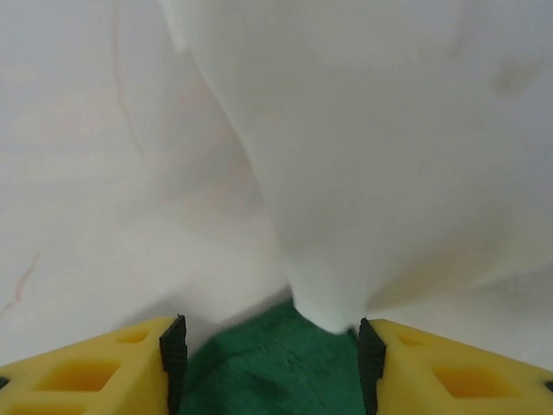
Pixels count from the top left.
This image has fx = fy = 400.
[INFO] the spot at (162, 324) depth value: 3.3 in
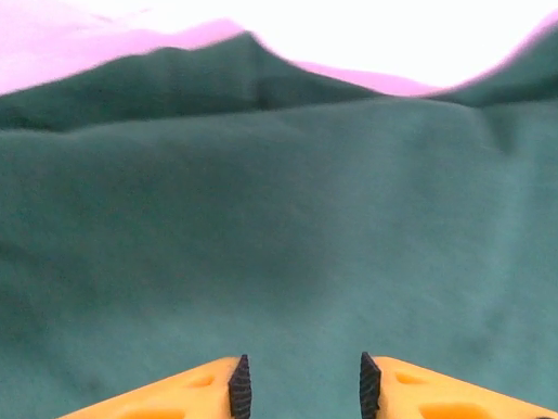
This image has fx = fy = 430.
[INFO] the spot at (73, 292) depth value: 5.3 in
